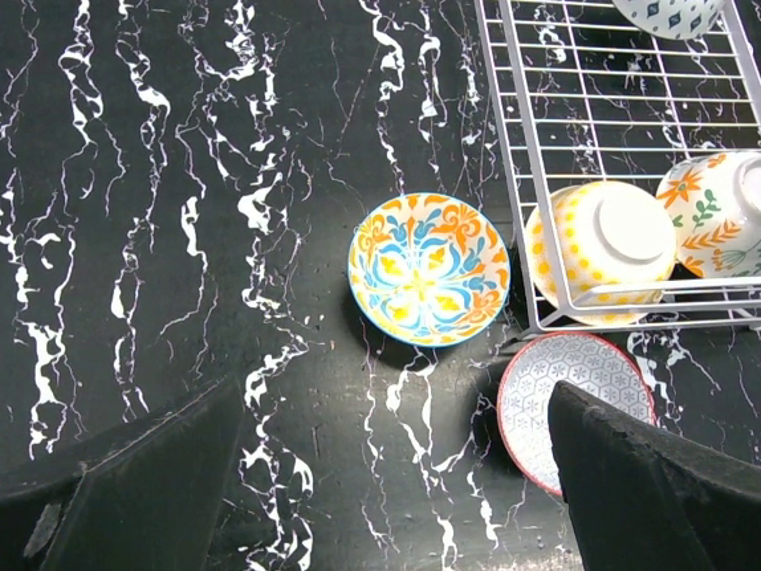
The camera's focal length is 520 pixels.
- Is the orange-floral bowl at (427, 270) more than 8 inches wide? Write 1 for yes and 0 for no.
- 0
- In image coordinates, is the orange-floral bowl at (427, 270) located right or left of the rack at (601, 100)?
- left
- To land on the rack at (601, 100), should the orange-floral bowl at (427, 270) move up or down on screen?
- up
